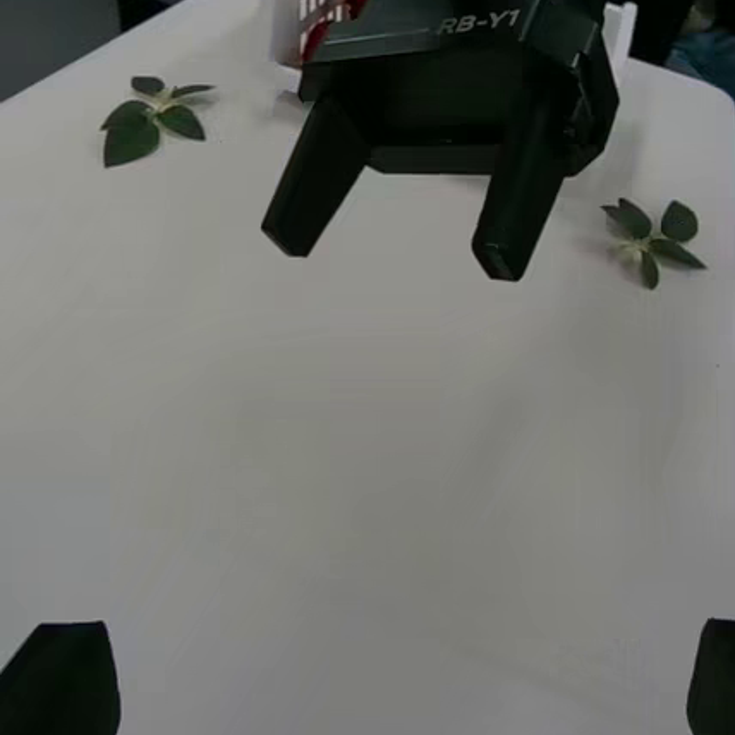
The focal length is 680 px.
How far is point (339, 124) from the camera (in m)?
0.259
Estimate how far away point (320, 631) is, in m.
0.364
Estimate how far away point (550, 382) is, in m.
0.517
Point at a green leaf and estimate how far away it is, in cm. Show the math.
Pixel: (677, 222)
Edge pixels: (664, 215), (696, 231)
Size in pixels = sqrt((696 - 664)**2 + (231 - 215)**2) = 36 px
Real size ~ 3.7 cm
Depth = focal length * real size / size in pixels = 680 * 3.7 / 36 = 69.9 cm
